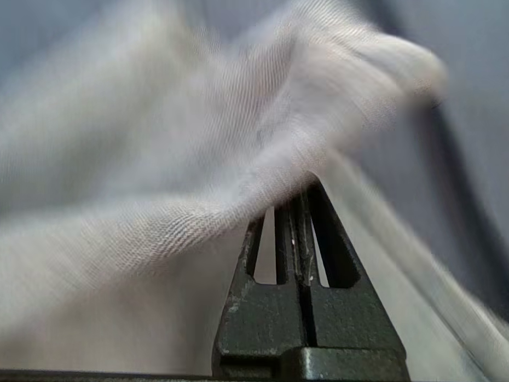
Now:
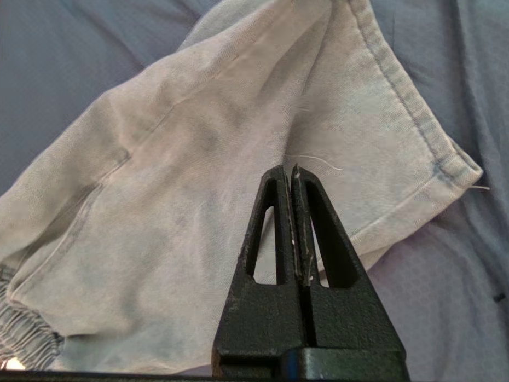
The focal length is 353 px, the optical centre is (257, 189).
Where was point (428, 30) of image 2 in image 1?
[386, 134]
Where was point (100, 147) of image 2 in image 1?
out of view
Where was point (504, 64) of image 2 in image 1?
[505, 176]
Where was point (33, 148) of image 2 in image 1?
out of view
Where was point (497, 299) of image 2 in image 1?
out of view
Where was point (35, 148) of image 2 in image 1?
out of view
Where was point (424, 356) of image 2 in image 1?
out of view
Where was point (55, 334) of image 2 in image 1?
out of view
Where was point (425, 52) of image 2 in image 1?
[390, 165]
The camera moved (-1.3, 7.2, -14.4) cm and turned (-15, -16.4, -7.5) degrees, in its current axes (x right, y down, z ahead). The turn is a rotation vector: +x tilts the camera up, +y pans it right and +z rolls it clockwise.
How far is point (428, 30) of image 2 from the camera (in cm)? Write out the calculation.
In image 1: (386, 134)
Lens distortion: small
With the camera's turn undone = (386, 134) rotated by (15, 16.4, 7.5) degrees = (551, 43)
Disparity in x = 551 − 428 = 123 px
Pixels from centre = 551 − 257 = 294 px
Depth = (focal length × move right − pixels from centre × move ahead) / disparity = (353 × (-1.3) − 294 × (-14.4)) / 123 = (-458.9 − (-4233.6)) / 123 = 3774.7 / 123 = 30.7 cm
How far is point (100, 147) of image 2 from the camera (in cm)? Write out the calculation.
In image 1: out of view, so can't triangulate
Depth ≈ 37.5 cm
